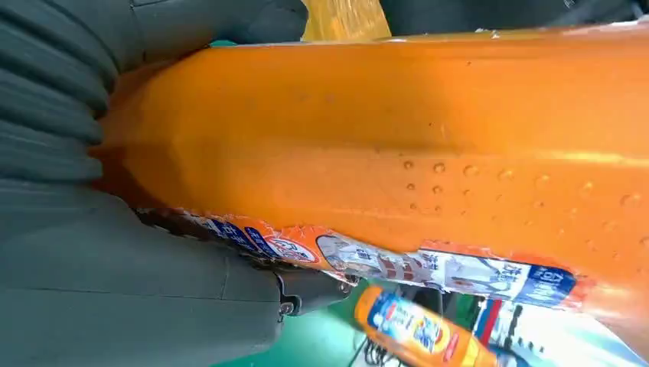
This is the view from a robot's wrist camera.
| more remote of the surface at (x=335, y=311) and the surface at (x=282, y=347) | the surface at (x=335, y=311) |
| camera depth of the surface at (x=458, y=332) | 26.4 in |
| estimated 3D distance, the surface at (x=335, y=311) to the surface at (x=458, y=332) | 9.9 in |
